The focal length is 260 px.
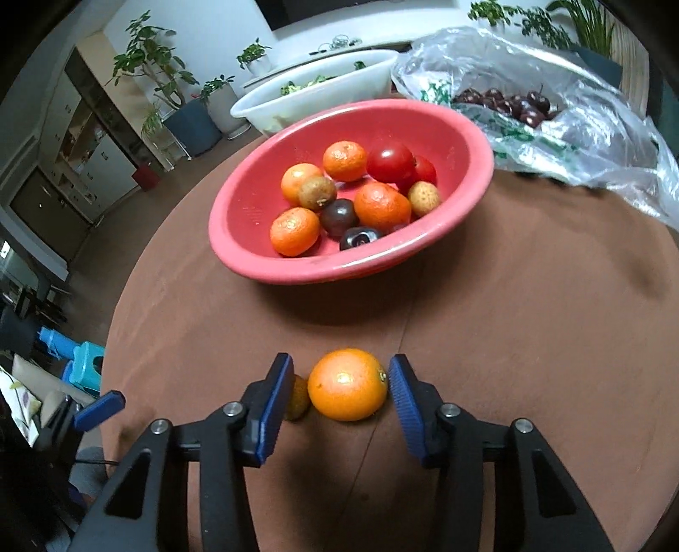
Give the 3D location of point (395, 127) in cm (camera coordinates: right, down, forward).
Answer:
(4.7, -14.4, 18.6)

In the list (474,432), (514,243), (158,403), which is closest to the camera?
(474,432)

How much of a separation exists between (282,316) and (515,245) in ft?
0.541

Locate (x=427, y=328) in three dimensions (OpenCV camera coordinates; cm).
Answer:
(4.8, 1.9, 13.8)

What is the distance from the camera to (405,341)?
0.454ft

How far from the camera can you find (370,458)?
0.370 ft

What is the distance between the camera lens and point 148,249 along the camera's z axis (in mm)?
312

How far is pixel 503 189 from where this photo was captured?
0.167 meters

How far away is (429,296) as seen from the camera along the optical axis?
0.480 ft

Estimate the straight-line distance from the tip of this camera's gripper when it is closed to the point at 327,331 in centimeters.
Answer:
3.2

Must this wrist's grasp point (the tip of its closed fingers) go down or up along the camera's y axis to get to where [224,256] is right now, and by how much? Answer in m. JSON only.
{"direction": "up", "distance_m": 0.058}

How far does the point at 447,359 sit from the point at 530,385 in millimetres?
50

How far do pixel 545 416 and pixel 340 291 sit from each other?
0.476ft

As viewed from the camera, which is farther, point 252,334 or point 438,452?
point 252,334

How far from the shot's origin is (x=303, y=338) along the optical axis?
6.25 inches

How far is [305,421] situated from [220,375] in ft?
0.242

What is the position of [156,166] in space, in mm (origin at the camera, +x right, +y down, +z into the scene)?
(-2103, -1475, 2154)

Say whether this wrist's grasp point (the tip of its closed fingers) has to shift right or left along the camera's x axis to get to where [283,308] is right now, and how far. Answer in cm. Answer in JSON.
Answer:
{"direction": "left", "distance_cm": 4.0}

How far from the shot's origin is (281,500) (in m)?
0.111

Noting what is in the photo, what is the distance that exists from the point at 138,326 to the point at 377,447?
0.278 meters

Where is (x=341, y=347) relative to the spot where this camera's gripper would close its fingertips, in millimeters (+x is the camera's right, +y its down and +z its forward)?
(0, -7, 19)

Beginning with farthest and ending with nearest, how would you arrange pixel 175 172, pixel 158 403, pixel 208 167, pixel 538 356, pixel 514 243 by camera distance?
pixel 175 172 → pixel 208 167 → pixel 158 403 → pixel 514 243 → pixel 538 356

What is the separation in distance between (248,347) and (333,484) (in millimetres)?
104

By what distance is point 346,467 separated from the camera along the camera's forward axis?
0.113m

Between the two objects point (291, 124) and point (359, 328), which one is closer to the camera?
point (359, 328)

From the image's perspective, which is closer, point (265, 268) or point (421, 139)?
point (265, 268)

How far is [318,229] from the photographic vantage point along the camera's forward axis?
17.8 cm
